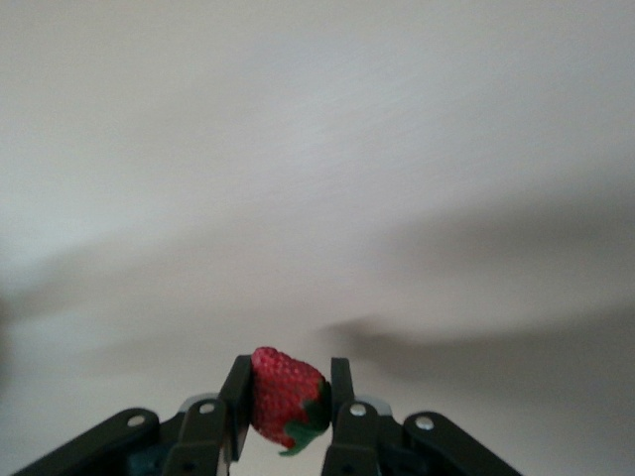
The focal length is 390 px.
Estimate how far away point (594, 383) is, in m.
0.171
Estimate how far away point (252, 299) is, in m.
0.228
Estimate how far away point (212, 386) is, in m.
0.248
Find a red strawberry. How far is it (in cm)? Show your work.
Position in the image: (292, 392)
Endpoints: (290, 357), (290, 454)
Size in pixels = 454 - 357 = 97 px
Actual size: about 3.4 cm
Distance from the camera = focal length * actual size / size in pixels = 390 * 3.4 / 97 = 13.7 cm
